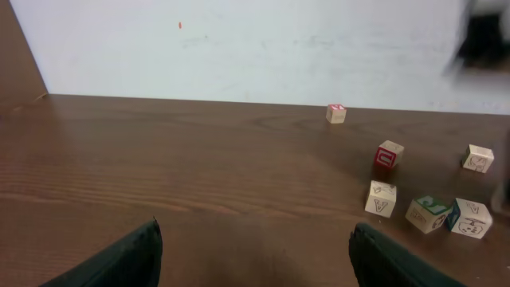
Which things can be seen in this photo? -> Small cubes, a brown tabletop, a pale wall, dark gripper parts
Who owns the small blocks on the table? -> The photo can't tell me who owns them.
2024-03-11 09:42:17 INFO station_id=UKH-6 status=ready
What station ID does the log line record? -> The log line records the station ID UKH-6.
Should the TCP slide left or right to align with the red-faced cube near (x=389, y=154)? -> Right.
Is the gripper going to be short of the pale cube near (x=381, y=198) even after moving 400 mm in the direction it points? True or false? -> False.
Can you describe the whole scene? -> A brown wooden-looking surface stretches back to a plain pale wall. Several small cubes with pale or coloured faces sit towards the right, while the left side of the surface is mostly clear. Dark gripper parts show at the bottom edge, and a blurry dark shape intrudes on the right.
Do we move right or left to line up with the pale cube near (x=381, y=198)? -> Right.
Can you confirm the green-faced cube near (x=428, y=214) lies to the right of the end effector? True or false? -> True.
